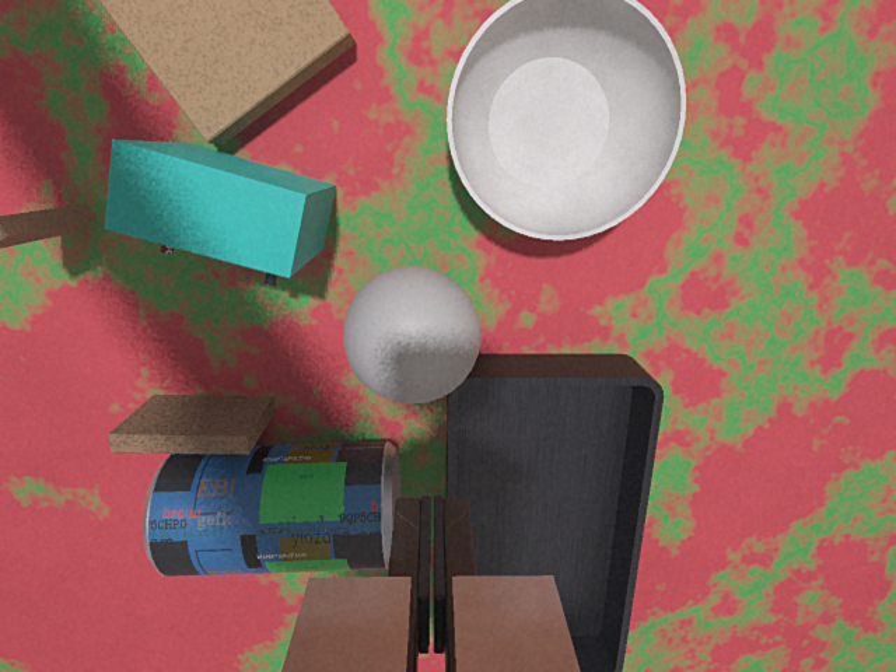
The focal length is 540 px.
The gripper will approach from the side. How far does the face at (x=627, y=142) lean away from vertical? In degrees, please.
40

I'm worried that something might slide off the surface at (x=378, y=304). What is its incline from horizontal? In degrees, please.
51

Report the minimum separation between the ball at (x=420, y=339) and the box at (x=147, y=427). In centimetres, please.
6.1

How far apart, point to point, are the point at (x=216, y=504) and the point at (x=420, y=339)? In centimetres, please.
13.3

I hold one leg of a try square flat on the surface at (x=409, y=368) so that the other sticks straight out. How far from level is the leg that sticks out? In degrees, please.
82

